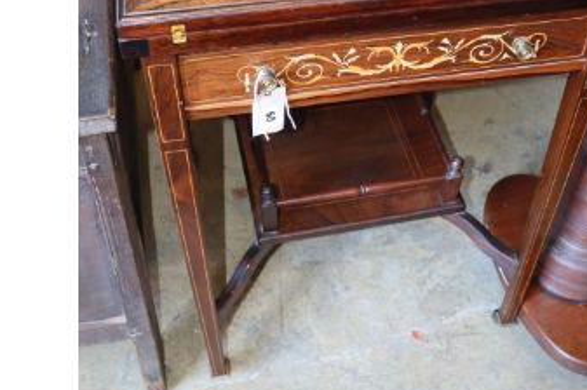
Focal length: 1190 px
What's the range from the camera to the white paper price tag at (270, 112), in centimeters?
121.5
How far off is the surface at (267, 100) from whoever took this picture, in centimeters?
120.6
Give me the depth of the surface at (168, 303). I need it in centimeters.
167.9
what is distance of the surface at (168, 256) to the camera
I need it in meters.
1.743
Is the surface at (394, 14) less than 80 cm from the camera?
No.
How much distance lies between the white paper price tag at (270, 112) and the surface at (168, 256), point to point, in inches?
23.9
